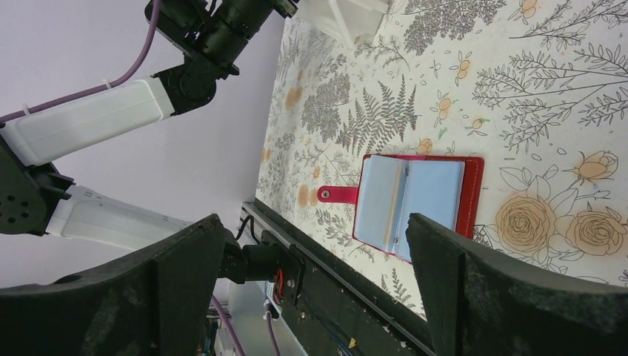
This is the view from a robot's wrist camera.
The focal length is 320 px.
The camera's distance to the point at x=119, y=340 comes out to 0.071 metres.
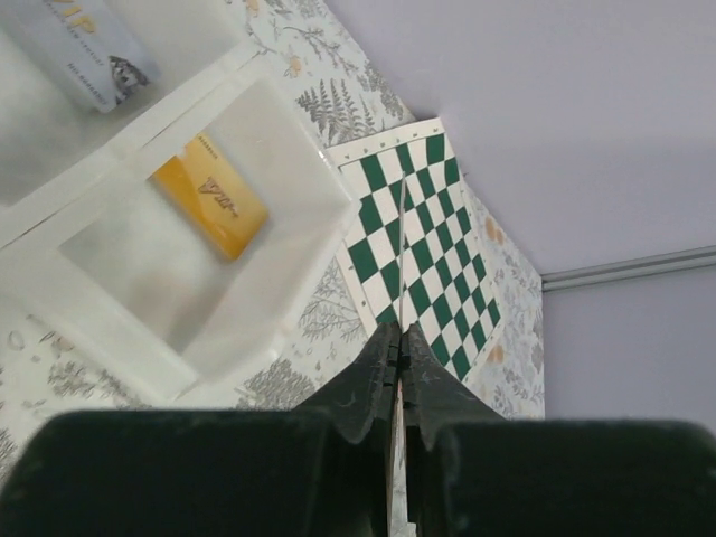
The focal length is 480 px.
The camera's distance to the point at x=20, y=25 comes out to 0.264 metres.
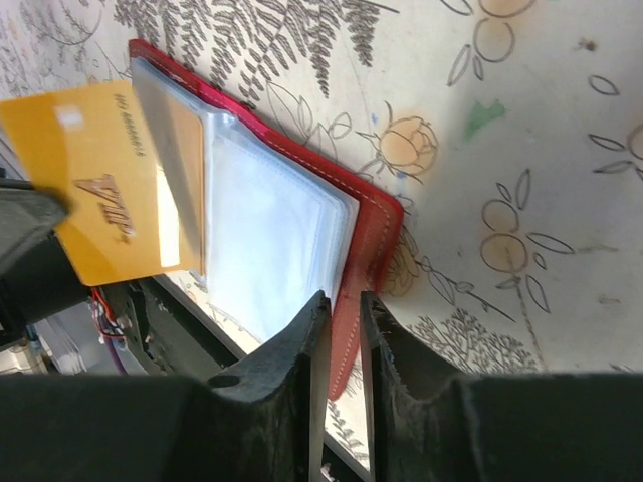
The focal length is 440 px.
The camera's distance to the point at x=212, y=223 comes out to 0.195 metres.
